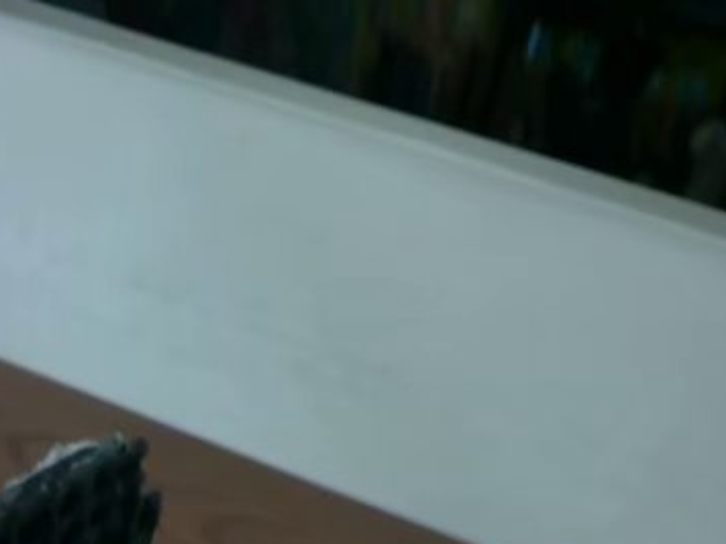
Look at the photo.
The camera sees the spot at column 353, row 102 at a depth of 25 inches.
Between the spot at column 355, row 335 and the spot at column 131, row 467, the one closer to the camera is the spot at column 131, row 467.
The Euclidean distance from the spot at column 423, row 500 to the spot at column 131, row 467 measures 24 inches.
